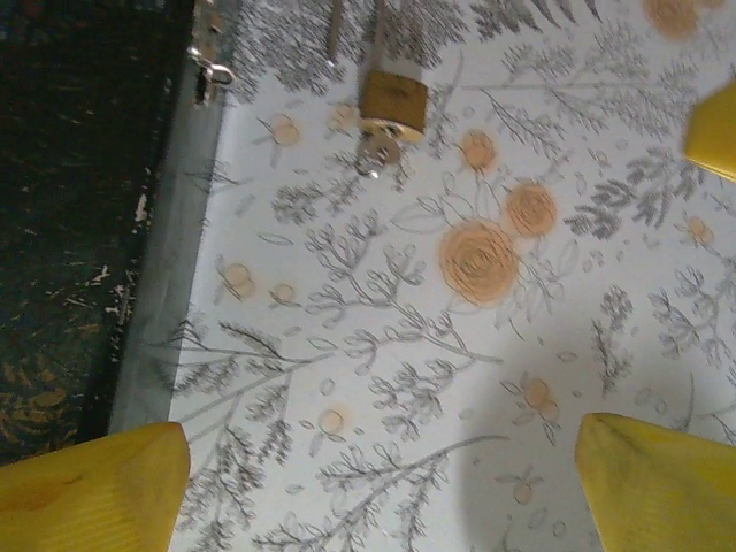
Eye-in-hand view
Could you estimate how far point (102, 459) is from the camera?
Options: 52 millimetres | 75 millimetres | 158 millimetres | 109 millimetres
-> 75 millimetres
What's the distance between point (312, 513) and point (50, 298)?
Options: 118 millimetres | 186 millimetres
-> 118 millimetres
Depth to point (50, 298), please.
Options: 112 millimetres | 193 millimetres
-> 112 millimetres
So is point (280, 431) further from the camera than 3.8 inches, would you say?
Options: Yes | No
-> Yes
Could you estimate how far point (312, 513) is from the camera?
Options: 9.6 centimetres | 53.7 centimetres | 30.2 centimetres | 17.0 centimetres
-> 17.0 centimetres
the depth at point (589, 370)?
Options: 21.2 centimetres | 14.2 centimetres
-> 21.2 centimetres
